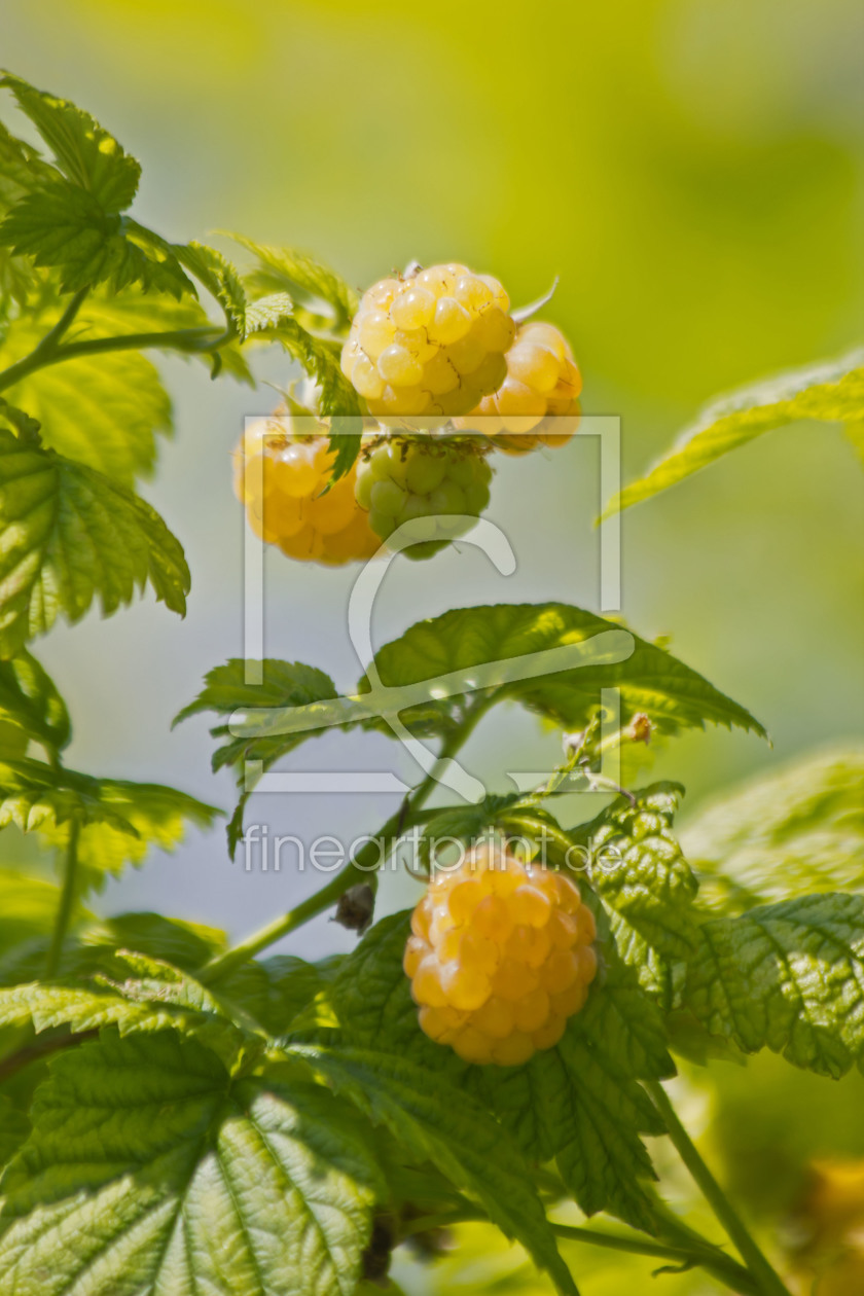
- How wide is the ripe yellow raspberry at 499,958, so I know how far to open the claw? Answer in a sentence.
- My estimate is 18 millimeters.
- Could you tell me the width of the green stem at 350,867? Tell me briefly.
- Around 2 millimeters across.
